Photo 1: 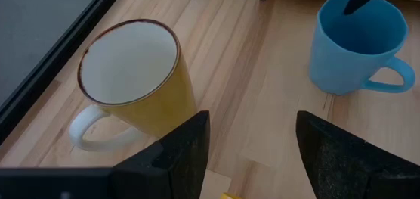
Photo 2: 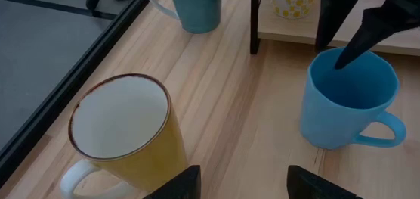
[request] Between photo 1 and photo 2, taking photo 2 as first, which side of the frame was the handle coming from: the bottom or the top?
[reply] the bottom
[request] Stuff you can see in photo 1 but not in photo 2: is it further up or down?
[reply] down
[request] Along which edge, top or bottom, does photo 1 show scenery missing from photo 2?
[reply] bottom
